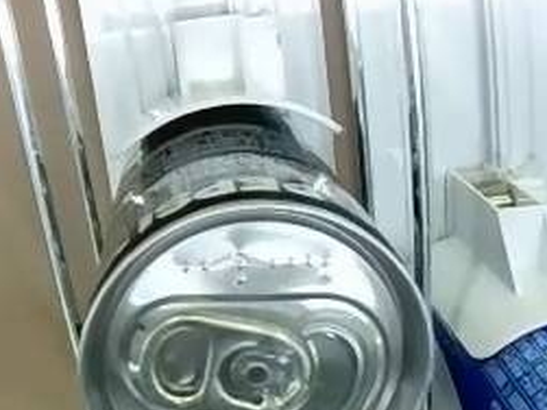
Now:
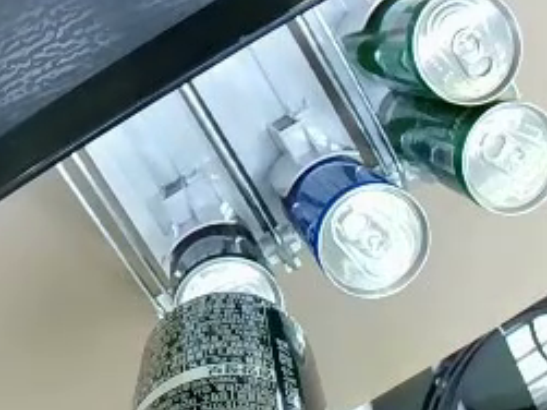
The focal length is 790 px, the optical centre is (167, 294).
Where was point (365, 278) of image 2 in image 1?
out of view
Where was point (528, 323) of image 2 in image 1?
out of view
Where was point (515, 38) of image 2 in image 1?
out of view
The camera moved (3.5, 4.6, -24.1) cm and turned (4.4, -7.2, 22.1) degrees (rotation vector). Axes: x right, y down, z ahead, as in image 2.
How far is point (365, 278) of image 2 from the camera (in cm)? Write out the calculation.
In image 1: out of view, so can't triangulate
Depth ≈ 34.5 cm
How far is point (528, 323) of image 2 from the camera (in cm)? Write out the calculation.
In image 1: out of view, so can't triangulate
Depth ≈ 66.1 cm
